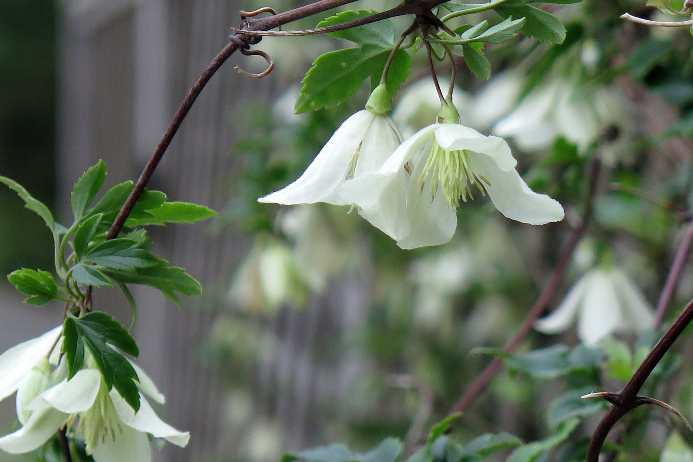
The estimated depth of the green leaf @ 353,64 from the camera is 24.7 centimeters.
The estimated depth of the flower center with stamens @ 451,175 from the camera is 24.2 centimeters.
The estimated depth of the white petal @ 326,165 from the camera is 24.3 centimeters.
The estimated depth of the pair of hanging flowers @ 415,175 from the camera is 24.6 centimeters.
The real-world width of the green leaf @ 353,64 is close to 2.7 centimeters.
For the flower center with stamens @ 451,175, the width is 1.8 centimeters.
